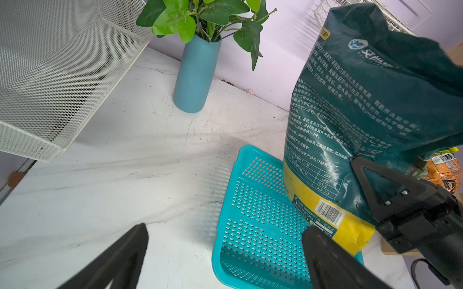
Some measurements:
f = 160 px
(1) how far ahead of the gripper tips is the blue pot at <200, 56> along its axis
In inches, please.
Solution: About 13.3 in.
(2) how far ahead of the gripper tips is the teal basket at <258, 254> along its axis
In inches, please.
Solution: About 6.6 in.
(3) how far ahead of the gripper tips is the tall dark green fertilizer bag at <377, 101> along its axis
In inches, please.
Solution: About 4.7 in.
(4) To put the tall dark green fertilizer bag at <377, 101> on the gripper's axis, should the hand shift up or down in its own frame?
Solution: Go up.
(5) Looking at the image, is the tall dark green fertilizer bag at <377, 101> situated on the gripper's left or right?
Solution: Right, no doubt.
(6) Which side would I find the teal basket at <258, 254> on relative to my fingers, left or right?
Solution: The teal basket at <258, 254>? right.
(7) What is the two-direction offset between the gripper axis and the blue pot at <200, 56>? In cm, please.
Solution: To line the gripper up with the blue pot at <200, 56> in its own frame, it should move 6.4 cm to the left and 8.5 cm up.
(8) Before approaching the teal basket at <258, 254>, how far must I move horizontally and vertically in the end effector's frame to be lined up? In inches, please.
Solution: Move the gripper 2.7 in to the right and 12.1 in down.
